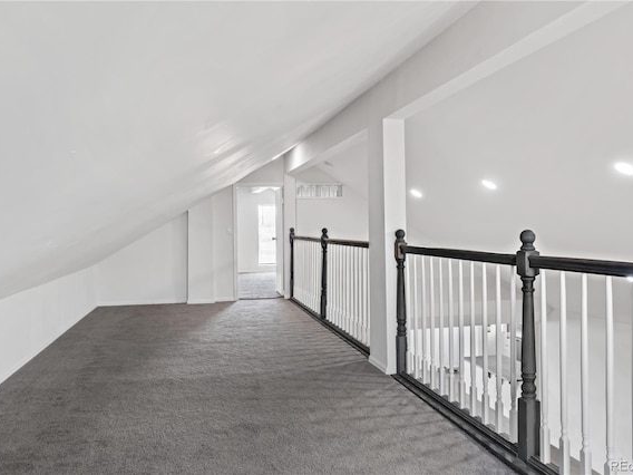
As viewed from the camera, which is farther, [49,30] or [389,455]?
[389,455]

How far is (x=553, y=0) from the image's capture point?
5.97ft

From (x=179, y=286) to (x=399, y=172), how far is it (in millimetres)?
4341

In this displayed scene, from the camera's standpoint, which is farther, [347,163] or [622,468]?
[347,163]

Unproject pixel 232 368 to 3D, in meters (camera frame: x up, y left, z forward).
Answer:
(-0.95, 0.61, 3.48)

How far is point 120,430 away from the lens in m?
2.42

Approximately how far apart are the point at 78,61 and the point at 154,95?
298mm

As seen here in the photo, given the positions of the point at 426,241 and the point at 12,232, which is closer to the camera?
the point at 12,232

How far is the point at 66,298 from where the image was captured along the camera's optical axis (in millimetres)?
4975

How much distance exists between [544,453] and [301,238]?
187 inches

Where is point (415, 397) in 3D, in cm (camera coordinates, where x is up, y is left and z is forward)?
(-95, -59, 284)

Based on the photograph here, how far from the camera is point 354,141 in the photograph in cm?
420

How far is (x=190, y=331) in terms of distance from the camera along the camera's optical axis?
480cm

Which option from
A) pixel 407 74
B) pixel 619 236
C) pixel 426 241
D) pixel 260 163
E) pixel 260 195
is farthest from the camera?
pixel 260 195

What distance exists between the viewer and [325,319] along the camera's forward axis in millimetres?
5167

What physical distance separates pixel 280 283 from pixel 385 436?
17.1 feet

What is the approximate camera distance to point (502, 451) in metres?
2.11

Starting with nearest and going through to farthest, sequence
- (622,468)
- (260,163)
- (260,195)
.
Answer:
1. (622,468)
2. (260,163)
3. (260,195)

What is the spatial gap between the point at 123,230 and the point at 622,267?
3149mm

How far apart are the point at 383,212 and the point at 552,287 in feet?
8.93

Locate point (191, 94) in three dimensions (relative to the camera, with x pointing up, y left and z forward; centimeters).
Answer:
(33, 29, 111)

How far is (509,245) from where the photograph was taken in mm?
4998

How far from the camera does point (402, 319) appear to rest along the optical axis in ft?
10.9
